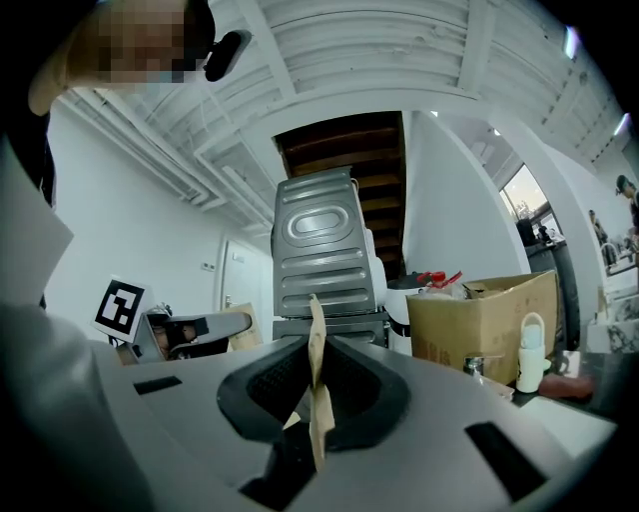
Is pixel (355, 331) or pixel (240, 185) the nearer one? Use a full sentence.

In the comparison between pixel (355, 331) and pixel (240, 185), the closer to the camera is pixel (355, 331).

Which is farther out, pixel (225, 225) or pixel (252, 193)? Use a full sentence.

Ranking pixel (225, 225) and pixel (252, 193) by depth, the farther comes out as pixel (225, 225).

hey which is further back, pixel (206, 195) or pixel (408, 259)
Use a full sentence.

Checking pixel (206, 195) against pixel (408, 259), the farther from the camera turns out to be pixel (408, 259).

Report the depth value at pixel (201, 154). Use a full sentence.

In this image, the depth of pixel (201, 154) is roughly 1.06 m.

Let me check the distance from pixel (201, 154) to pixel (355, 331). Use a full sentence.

From pixel (201, 154) to pixel (355, 331) it is 1.90 m.

